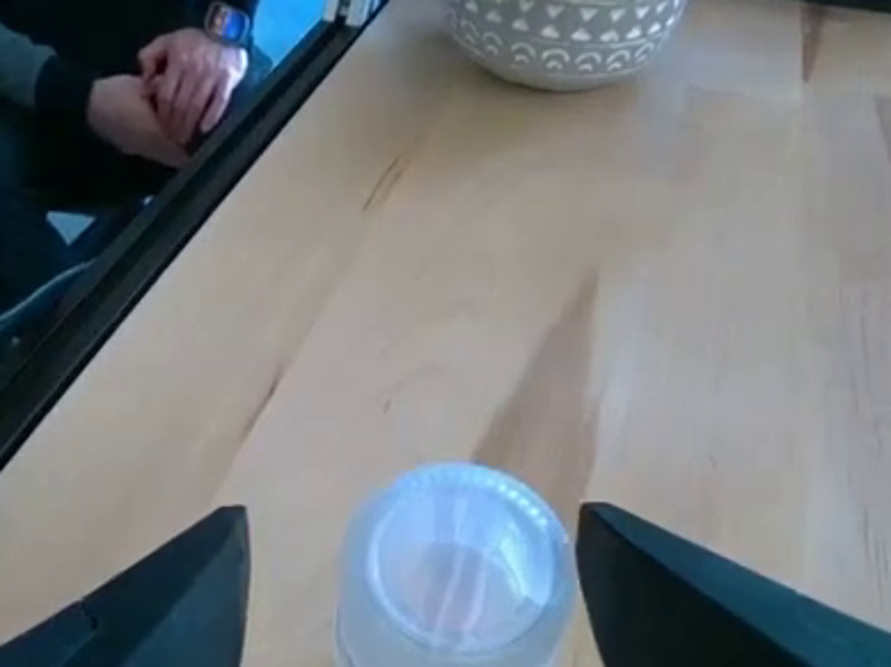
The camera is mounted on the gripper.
(1) From what the wrist cam shows, up or down to be dead-on the patterned pot at column 566, row 28?
Solution: up
(2) how far ahead along the gripper direction is the patterned pot at column 566, row 28
Give it in cm. Just the number.
Solution: 19.4
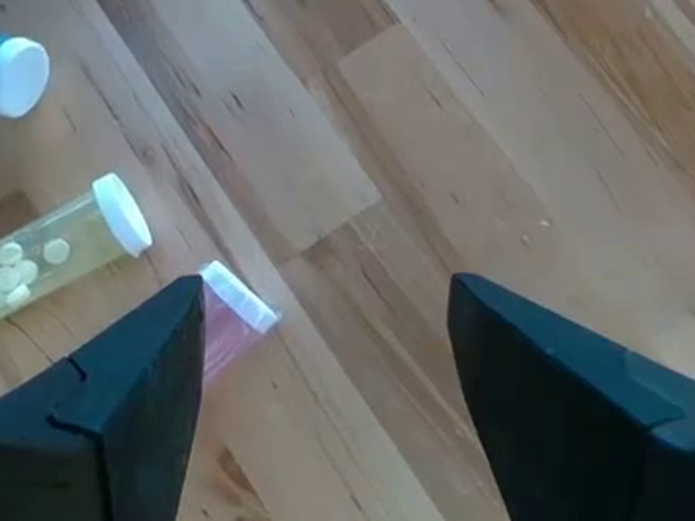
(3) From what the wrist cam shows, up or down to be dead-on the pink bottle at column 230, row 324?
Solution: down
(4) how far ahead along the gripper direction is the pink bottle at column 230, row 324
Give it in cm. Just the number.
Solution: 8.3
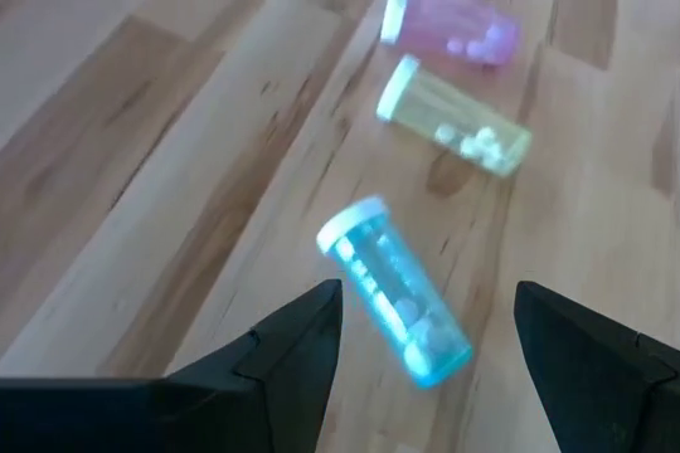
(5) how far ahead along the gripper direction is the teal bottle at column 397, row 292
Give it in cm. Just the number.
Solution: 2.7
